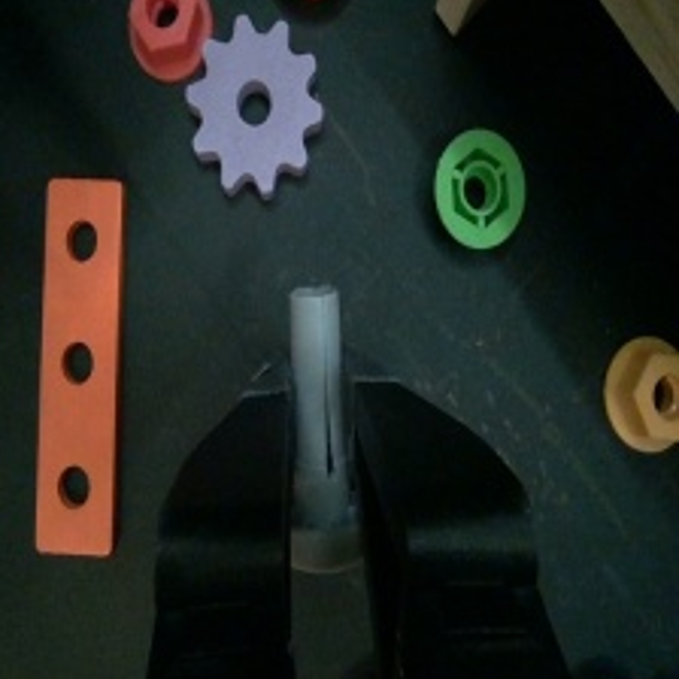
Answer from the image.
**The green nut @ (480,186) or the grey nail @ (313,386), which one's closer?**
The grey nail

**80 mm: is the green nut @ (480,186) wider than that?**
No

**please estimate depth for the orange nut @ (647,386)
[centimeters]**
18.1 cm

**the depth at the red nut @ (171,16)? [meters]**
0.207 m

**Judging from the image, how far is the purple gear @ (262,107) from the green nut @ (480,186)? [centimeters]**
9.5 cm

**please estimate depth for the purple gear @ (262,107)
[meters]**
0.205 m

